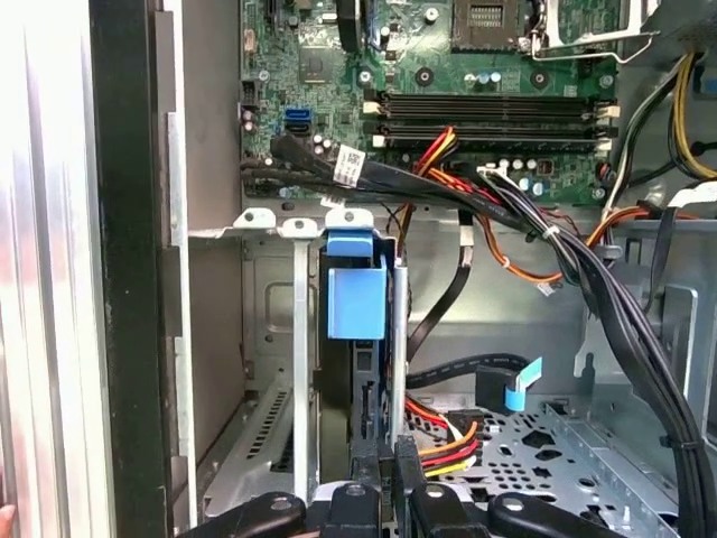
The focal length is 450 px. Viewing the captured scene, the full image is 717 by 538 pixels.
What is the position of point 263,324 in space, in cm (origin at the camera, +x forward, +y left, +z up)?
(32.1, 6.7, -3.7)

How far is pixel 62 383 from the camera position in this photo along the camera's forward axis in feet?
1.100

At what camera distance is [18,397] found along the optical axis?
0.337 m

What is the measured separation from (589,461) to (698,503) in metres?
0.064

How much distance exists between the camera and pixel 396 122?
287 millimetres

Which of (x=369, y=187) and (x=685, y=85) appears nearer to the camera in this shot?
(x=369, y=187)

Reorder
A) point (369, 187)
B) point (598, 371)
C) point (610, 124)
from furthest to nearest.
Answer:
point (610, 124)
point (598, 371)
point (369, 187)

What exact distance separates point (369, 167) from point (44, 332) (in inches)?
11.04

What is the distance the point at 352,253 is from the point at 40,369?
1.005ft

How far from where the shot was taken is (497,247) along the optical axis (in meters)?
0.314

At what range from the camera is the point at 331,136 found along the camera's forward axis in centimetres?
29.2

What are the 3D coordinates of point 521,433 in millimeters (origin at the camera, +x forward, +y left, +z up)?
(289, -108, -104)

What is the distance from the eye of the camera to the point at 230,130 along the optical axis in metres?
0.274

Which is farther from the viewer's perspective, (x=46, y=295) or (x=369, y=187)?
(x=46, y=295)

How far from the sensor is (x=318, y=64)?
288mm

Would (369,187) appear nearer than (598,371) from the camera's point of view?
Yes

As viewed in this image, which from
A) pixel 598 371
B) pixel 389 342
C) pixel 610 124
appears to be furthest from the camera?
pixel 610 124

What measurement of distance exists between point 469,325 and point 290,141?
0.592ft

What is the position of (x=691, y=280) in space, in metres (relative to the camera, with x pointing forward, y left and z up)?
(0.219, -0.167, -0.004)

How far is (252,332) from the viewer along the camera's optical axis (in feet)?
1.053

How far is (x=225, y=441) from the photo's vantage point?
25.0 cm

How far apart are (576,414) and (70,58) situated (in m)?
0.437

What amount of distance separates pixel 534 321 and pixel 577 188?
0.318ft
